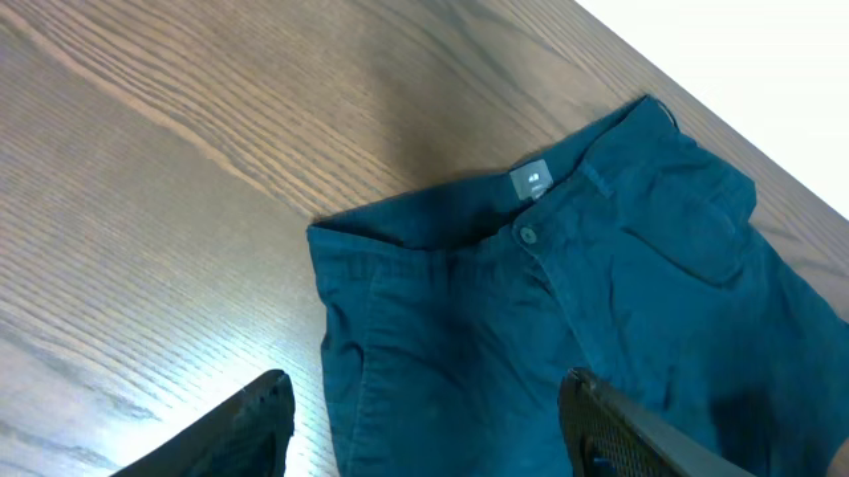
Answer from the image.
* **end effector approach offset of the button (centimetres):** 30.0
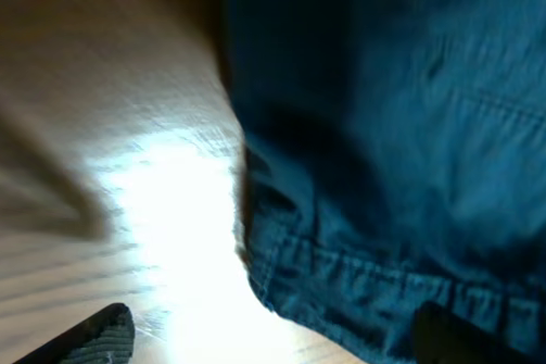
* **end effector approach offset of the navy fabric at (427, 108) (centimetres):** 4.2
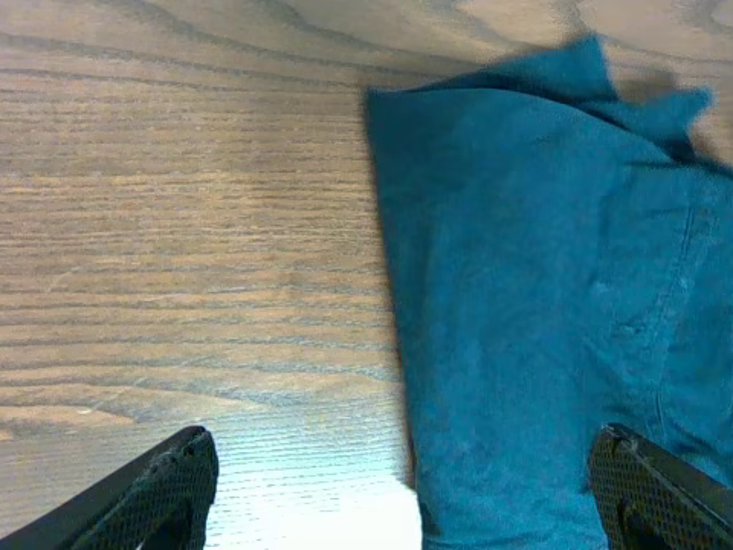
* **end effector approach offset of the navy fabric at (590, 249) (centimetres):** 23.5
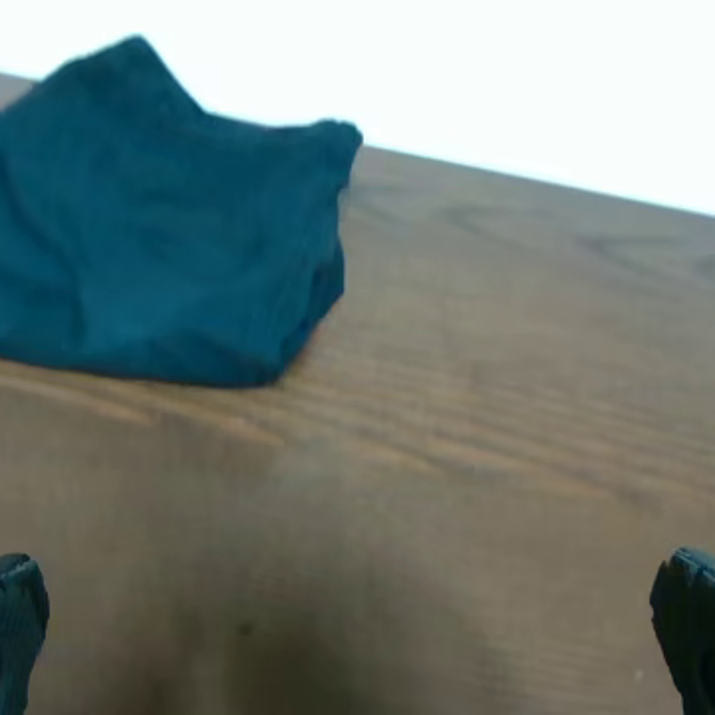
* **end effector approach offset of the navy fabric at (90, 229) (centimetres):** 25.7
